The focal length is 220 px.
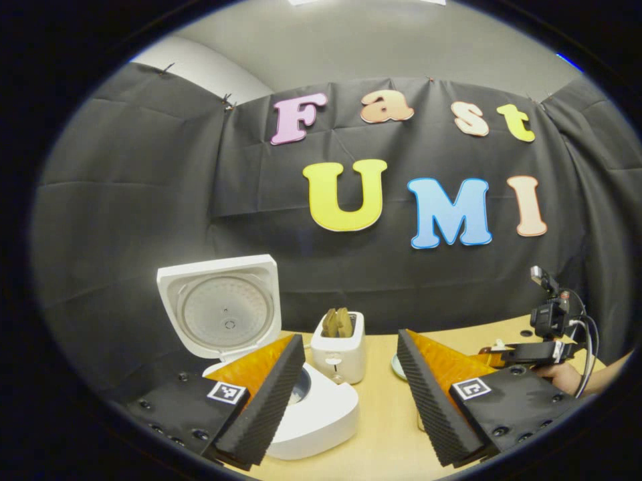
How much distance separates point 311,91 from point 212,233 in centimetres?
103.3

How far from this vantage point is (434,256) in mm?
765

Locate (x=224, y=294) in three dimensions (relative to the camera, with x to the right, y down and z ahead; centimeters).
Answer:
(-20.3, 12.4, 39.9)

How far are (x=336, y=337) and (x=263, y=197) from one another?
2.460 ft

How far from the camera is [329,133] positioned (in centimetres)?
89.5

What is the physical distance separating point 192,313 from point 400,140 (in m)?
1.00

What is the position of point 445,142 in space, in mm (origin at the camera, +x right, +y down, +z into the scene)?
(528, -496, 726)

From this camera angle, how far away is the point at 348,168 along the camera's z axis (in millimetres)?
870

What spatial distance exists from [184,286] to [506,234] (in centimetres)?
109.7

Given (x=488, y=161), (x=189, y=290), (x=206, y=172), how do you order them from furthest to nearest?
(x=206, y=172) → (x=488, y=161) → (x=189, y=290)

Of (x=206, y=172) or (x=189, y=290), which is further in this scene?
(x=206, y=172)

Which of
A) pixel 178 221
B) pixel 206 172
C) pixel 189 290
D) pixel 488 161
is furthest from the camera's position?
pixel 206 172

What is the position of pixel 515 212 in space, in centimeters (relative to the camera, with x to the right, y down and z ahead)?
(83.4, -14.7, 62.7)

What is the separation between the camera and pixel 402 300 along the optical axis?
810 millimetres

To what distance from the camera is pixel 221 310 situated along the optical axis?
39.9 cm

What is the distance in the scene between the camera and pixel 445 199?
2.423 feet

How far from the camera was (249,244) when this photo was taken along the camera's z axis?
3.198 feet

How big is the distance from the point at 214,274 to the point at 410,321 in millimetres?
799

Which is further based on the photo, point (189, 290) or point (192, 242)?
point (192, 242)

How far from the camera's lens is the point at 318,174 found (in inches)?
35.17

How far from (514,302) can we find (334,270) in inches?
34.53

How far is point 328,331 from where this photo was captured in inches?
22.06

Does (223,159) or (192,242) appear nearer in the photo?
(192,242)
